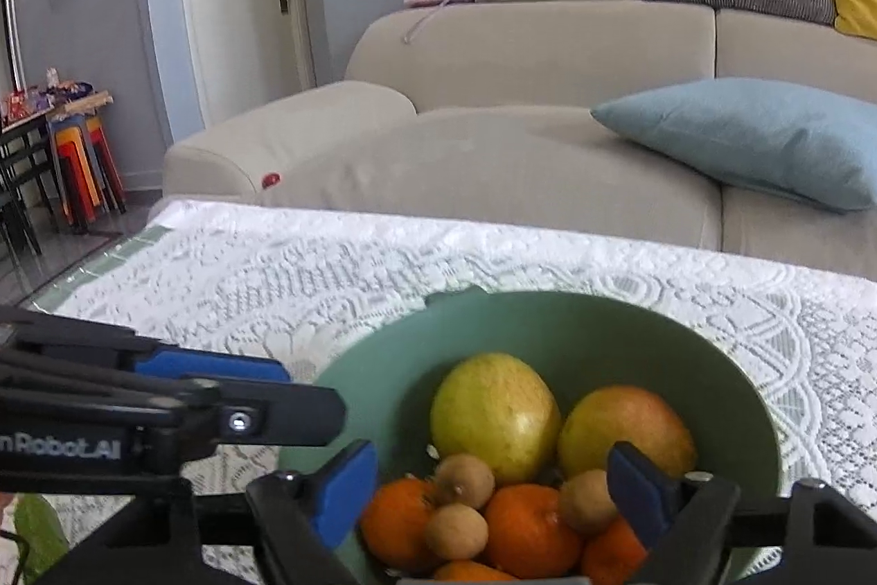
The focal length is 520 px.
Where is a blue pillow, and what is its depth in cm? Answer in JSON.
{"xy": [765, 138], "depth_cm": 55.0}
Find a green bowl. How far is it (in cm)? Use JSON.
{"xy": [681, 346], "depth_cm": 23.3}
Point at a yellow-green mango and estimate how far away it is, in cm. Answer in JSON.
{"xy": [494, 415], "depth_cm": 23.2}
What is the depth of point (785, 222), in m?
0.535
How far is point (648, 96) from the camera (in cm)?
68.6
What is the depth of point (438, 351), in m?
0.270
